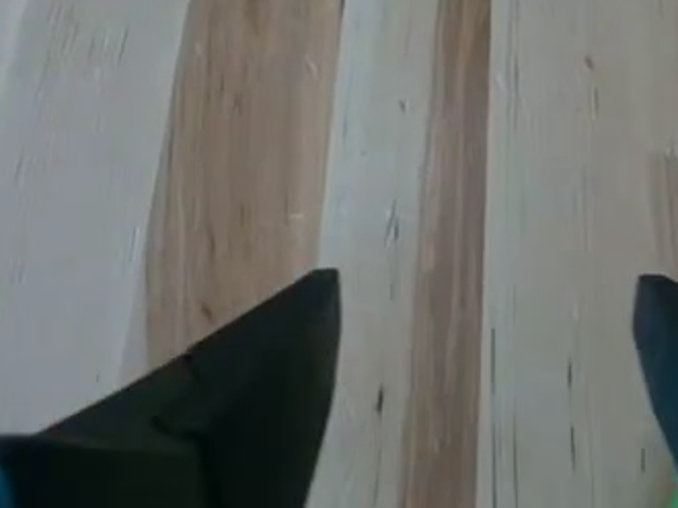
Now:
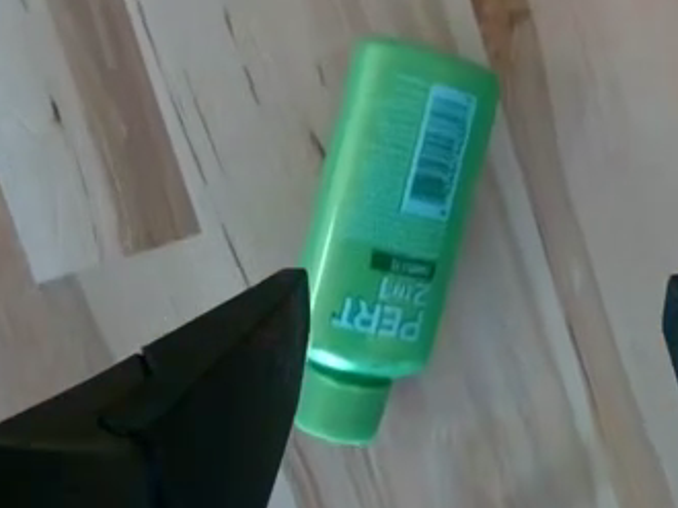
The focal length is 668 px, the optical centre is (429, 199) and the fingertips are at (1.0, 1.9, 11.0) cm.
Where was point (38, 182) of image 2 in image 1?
[335, 465]
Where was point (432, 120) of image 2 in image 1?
out of view
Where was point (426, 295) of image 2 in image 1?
out of view
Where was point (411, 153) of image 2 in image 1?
out of view
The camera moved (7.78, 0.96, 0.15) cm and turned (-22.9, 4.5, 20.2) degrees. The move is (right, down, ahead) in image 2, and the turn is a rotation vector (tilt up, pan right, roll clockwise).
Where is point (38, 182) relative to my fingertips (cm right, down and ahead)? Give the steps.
In image 1: (335, 465)
Lens distortion: small
Without the rotation = (335, 465) rotated by (22.9, -4.5, -20.2) degrees = (337, 215)
Shift in x = 337 - 38 = 299 px
Pixels from centre = 337 - 429 = -92 px
Depth = (focal length × move right - pixels from centre × move ahead) / shift = (668 × 7.78 - (-92) × 0.15) / 299 = (5197.04 - (-13.8)) / 299 = 5210.84 / 299 = 17.4 cm
Right of the camera = (x - centre x) × depth / focal length = (38 - 429) × 17.4 / 668 = -10.2 cm
Down from the camera = (y - centre y) × depth / focal length = (182 - 199) × 17.4 / 668 = -0.4 cm
From the fingertips = (right, down, depth) - fingertips = (-10.2, -0.4, 17.4) - (1.0, 1.9, 11.0) = (-11.2, -2.3, 6.4) cm
Between the fingers? no
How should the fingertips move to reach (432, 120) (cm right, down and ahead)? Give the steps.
In image 1: out of view, so can't triangulate
Estimated depth ≈ 16.1 cm
Right of the camera = (x - centre x) × depth / focal length = (432 - 429) × 16.1 / 668 = 0.1 cm
Down from the camera = (y - centre y) × depth / focal length = (120 - 199) × 16.1 / 668 = -1.9 cm
From the fingertips = (right, down, depth) - fingertips = (0.1, -1.9, 16.1) - (1.0, 1.9, 11.0) = (-0.9, -3.8, 5.1) cm
Between the fingers? no
